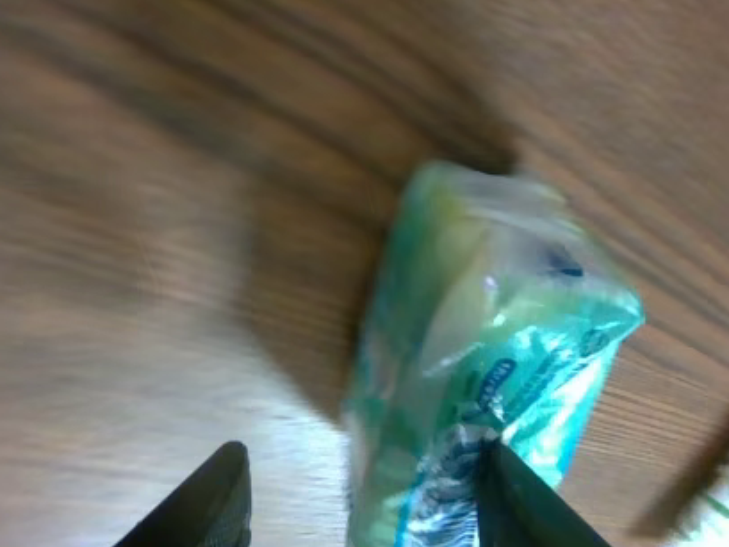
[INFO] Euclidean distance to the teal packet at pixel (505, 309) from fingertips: 37 millimetres.
